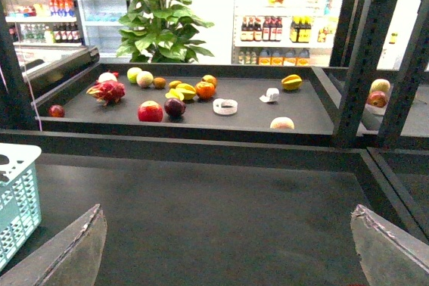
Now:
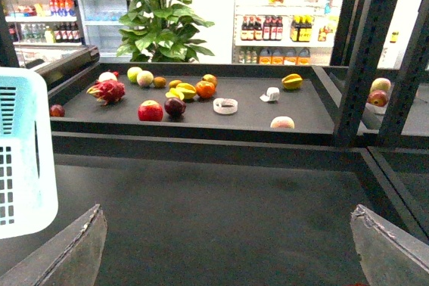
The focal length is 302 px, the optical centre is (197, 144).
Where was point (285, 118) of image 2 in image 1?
[285, 119]
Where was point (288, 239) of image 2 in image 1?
[288, 239]
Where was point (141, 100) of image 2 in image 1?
[140, 100]
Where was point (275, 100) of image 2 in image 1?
[275, 101]
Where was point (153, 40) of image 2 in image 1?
[153, 41]
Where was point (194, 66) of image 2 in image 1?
[194, 66]
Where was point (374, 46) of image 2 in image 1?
[374, 47]
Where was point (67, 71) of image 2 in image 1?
[67, 71]
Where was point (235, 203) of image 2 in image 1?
[235, 204]
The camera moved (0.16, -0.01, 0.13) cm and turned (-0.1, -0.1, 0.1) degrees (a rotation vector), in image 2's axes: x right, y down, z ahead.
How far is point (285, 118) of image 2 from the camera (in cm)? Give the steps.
Same point in image 1: (285, 119)
Lens distortion: small
Corrected for the turn = (285, 119) rotated by (0.1, 0.1, -0.1) degrees = (286, 118)
Parallax in x = 286 - 285 = 1 px, too small to triangulate
Depth by eye ≈ 102.5 cm
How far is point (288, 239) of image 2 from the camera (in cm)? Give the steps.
Same point in image 1: (288, 239)
Lens distortion: small
Corrected for the turn = (288, 239) rotated by (0.1, 0.1, -0.1) degrees = (289, 238)
Parallax in x = 289 - 288 = 1 px, too small to triangulate
Depth by eye ≈ 63.7 cm
